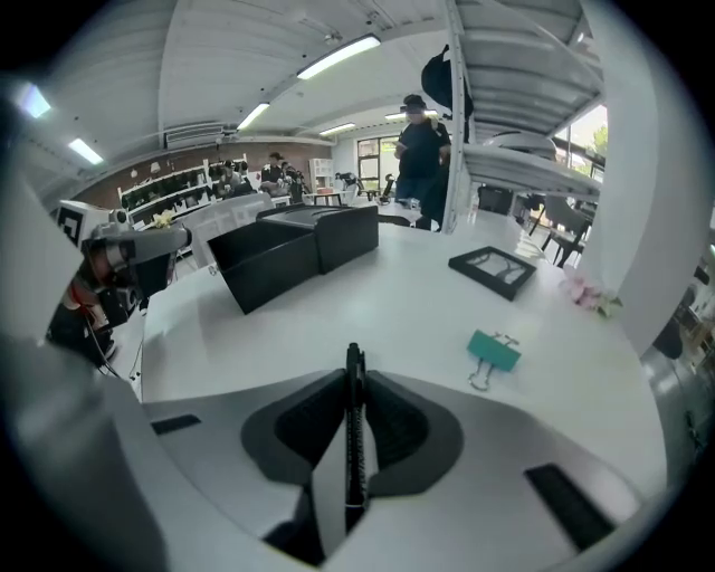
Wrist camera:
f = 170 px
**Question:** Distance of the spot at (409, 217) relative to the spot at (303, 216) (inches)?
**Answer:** 42.0 inches.

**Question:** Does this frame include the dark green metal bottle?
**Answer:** No.

